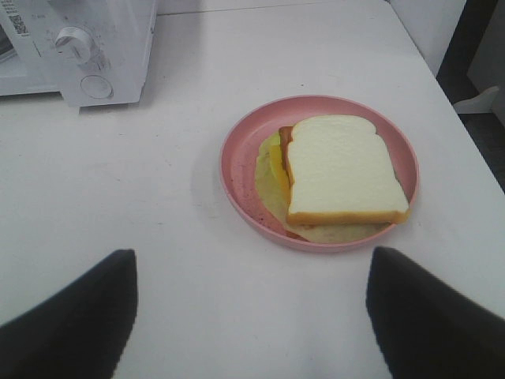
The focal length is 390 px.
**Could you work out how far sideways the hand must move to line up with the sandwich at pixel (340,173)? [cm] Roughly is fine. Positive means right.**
+9

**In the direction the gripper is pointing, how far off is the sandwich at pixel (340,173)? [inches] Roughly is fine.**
10

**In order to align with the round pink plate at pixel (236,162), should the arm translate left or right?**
left

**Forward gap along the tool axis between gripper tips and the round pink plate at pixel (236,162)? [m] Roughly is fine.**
0.33

